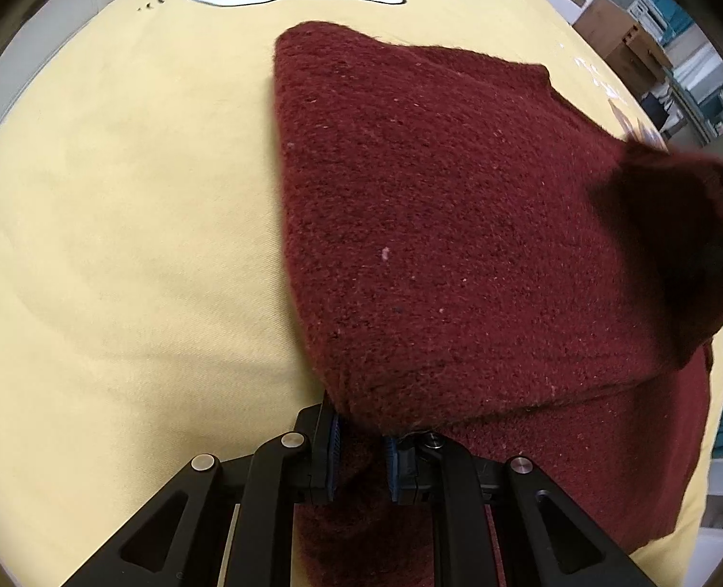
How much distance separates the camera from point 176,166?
0.323 ft

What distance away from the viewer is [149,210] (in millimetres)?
92

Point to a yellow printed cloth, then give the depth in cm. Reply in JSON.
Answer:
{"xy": [119, 224], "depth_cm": 8.8}

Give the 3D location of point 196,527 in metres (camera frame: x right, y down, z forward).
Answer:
(-0.033, 0.046, 0.038)

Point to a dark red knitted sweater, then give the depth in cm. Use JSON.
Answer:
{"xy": [454, 224], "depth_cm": 10.4}

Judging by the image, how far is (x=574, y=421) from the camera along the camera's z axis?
105 mm

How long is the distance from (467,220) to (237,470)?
0.364ft

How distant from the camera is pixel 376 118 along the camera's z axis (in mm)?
111

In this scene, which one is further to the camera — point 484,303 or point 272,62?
point 272,62

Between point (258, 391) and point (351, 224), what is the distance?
0.203ft

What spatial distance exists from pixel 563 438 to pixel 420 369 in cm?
9.0

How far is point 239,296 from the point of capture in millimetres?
93

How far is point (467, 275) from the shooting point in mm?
100

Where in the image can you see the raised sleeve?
(670,233)

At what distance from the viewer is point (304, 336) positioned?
3.43 inches

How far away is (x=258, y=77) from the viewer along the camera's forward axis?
118mm

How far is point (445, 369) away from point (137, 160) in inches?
6.00

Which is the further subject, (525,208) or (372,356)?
(525,208)

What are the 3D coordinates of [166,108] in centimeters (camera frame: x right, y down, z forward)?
(-9.8, -9.5, 10.3)
